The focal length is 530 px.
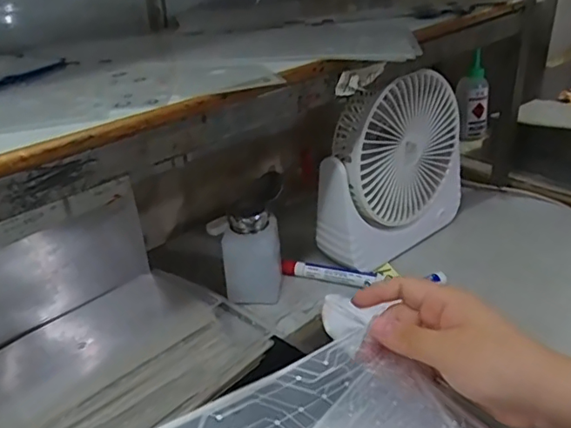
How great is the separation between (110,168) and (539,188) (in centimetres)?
63.6

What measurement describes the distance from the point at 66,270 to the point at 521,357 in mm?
393

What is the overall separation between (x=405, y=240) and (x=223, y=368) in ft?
0.87

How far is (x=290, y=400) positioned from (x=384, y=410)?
6.6cm

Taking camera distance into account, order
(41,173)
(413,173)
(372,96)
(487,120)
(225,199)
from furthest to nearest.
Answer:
1. (487,120)
2. (225,199)
3. (413,173)
4. (372,96)
5. (41,173)

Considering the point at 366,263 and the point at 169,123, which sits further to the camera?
the point at 366,263

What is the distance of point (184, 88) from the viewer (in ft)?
1.17

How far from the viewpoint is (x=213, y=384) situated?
1.423 ft

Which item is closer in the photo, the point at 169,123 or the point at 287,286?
the point at 169,123

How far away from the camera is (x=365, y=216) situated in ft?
1.84

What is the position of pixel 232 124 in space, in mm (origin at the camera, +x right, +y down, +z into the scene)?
(-36, -62, 367)

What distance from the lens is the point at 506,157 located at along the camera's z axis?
809 millimetres

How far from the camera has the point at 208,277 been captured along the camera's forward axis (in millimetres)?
611

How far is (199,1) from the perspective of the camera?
2.108 feet

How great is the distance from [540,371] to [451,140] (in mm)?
348

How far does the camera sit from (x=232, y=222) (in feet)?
1.72

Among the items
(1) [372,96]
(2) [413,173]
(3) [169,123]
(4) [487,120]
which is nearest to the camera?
(3) [169,123]

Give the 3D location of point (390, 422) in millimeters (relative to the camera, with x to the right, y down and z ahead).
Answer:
(72, 143, 363)

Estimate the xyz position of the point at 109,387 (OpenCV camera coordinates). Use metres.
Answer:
(-0.138, 0.136, 0.415)

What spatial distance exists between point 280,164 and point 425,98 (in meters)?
0.31

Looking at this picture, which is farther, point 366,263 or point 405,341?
point 366,263

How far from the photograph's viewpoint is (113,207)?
51.9 centimetres

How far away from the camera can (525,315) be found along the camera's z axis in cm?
52.8
